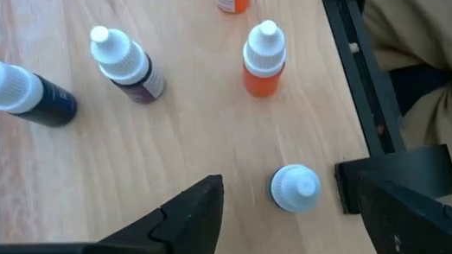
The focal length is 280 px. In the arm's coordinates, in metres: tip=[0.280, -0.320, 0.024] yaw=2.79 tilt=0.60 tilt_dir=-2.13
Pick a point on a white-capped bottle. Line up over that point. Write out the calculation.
White-capped bottle: at (295, 187)
Going straight down, the gripper lands at: (288, 179)
Offset right in the picture: about -0.002 m
Offset up in the picture: about -0.004 m
Picture right, in the arm's axes = (cos(yaw), sin(yaw)) = (cos(2.79), sin(2.79)) = (-0.939, 0.344)
Picture up, in the arm's axes = (-sin(yaw), cos(yaw)) = (-0.344, -0.939)
Move = offset right * picture right + offset up * picture up = -0.002 * (-0.939, 0.344) + (-0.004) * (-0.344, -0.939) = (0.003, 0.003) m
Goal = tip + move = (0.280, -0.320) + (0.003, 0.003) = (0.283, -0.317) m
Length of the move = sqrt(0.003^2 + 0.003^2) = 0.004 m
Lined up before the move (within 0.02 m)? 0.004 < 0.02, so yes
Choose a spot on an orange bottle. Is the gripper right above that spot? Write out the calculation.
Orange bottle: at (264, 57)
Going straight down, the gripper lands at: (288, 179)
Offset right in the picture: about -0.011 m
Offset up in the picture: about 0.045 m
Picture right, in the arm's axes = (cos(yaw), sin(yaw)) = (cos(2.79), sin(2.79)) = (-0.939, 0.344)
Picture up, in the arm's axes = (-sin(yaw), cos(yaw)) = (-0.344, -0.939)
Move = offset right * picture right + offset up * picture up = -0.011 * (-0.939, 0.344) + 0.045 * (-0.344, -0.939) = (-0.005, -0.046) m
Goal = tip + move = (0.280, -0.320) + (-0.005, -0.046) = (0.275, -0.366) m
Length of the move = sqrt((-0.005)^2 + (-0.046)^2) = 0.046 m
Lined up (within 0.02 m)? 0.046 >= 0.02, so no
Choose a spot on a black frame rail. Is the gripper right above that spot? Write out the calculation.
Black frame rail: at (356, 67)
Going straight down, the gripper lands at: (288, 179)
Offset right in the picture: about 0.044 m
Offset up in the picture: about 0.063 m
Picture right, in the arm's axes = (cos(yaw), sin(yaw)) = (cos(2.79), sin(2.79)) = (-0.939, 0.344)
Picture up, in the arm's axes = (-sin(yaw), cos(yaw)) = (-0.344, -0.939)
Move = offset right * picture right + offset up * picture up = 0.044 * (-0.939, 0.344) + 0.063 * (-0.344, -0.939) = (-0.063, -0.044) m
Goal = tip + move = (0.280, -0.320) + (-0.063, -0.044) = (0.217, -0.364) m
Length of the move = sqrt((-0.063)^2 + (-0.044)^2) = 0.077 m
Lined up (within 0.02 m)? 0.077 >= 0.02, so no
